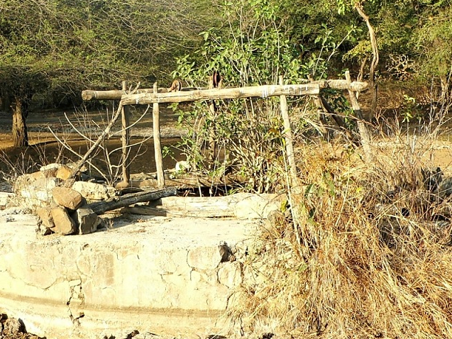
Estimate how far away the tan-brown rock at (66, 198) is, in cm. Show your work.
Opposite edges: (51, 191), (83, 204)
Physical span ≈ 24.9 cm
Span in the image = √((83 - 51)² + (204 - 191)²) = 35 px
Focal length ≈ 720 px
Distance = focal length × physical span / span in the image = 720 × 24.9 / 35 = 512.2 cm
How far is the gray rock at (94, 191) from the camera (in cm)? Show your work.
Opposite edges: (72, 187), (115, 195)
Physical span ≈ 36.7 cm
Span in the image = √((115 - 72)² + (195 - 187)²) = 44 px
Distance = focal length × physical span / span in the image = 720 × 36.7 / 44 = 600.5 cm
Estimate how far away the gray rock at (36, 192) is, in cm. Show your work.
Opposite edges: (14, 183), (59, 183)
Physical span ≈ 37.7 cm
Span in the image = 59 - 14 = 45 px
Distance = focal length × physical span / span in the image = 720 × 37.7 / 45 = 603.2 cm
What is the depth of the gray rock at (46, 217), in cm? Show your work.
Opposite edges: (44, 206), (49, 228)
Physical span ≈ 16.0 cm
Span in the image = √((49 - 44)² + (228 - 206)²) = 23 px
Distance = focal length × physical span / span in the image = 720 × 16.0 / 23 = 500.9 cm
